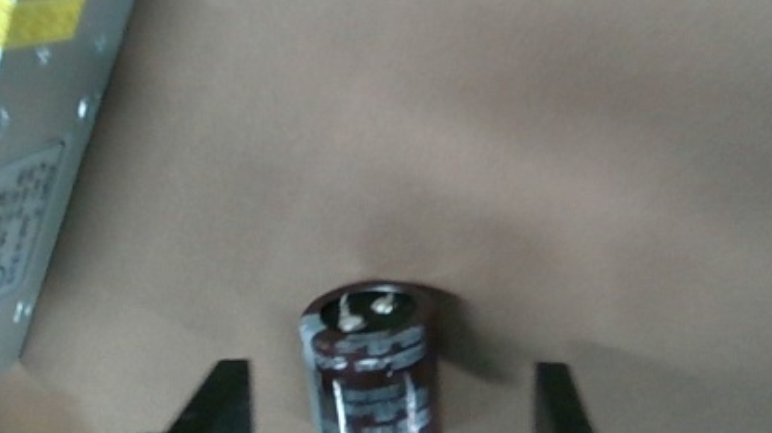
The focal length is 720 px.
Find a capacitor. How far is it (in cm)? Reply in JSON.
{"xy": [376, 400], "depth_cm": 14.8}
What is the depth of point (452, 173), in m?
0.161
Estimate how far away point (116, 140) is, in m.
0.180
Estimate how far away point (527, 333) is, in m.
0.168
